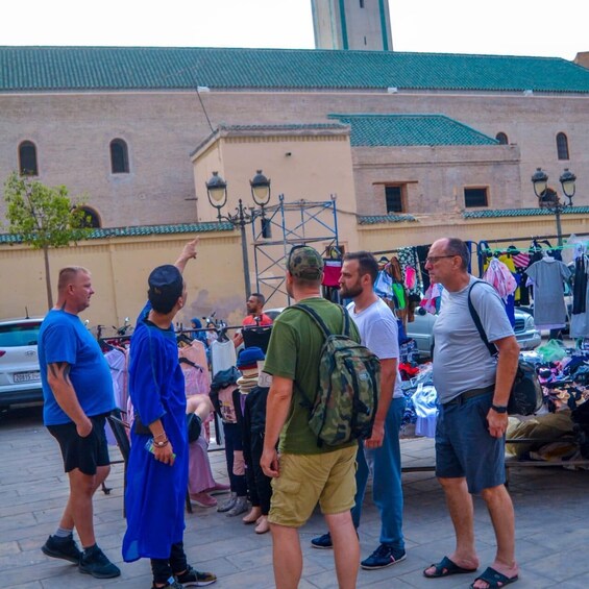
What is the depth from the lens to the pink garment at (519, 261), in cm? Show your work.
Opposite edges: (512, 259), (530, 259)
True size across the view ≈ 19.9 cm
Apparent size = 530 - 512 = 18 px
Focal length ≈ 760 px
Distance = focal length · true size / apparent size = 760 · 19.9 / 18 = 840.2 cm
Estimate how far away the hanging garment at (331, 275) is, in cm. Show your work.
Opposite edges: (333, 260), (330, 287)
True size across the view ≈ 28.9 cm
Apparent size = √((333 - 330)² + (287 - 260)²) = 27 px
Distance = focal length · true size / apparent size = 760 · 28.9 / 27 = 813.5 cm
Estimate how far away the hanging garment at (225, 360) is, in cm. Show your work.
Opposite edges: (214, 340), (214, 376)
True size across the view ≈ 38.0 cm
Apparent size = 376 - 340 = 36 px
Distance = focal length · true size / apparent size = 760 · 38.0 / 36 = 802.2 cm
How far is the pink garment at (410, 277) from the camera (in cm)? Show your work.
Opposite edges: (410, 265), (410, 290)
True size across the view ≈ 28.2 cm
Apparent size = 290 - 265 = 25 px
Distance = focal length · true size / apparent size = 760 · 28.2 / 25 = 857.3 cm
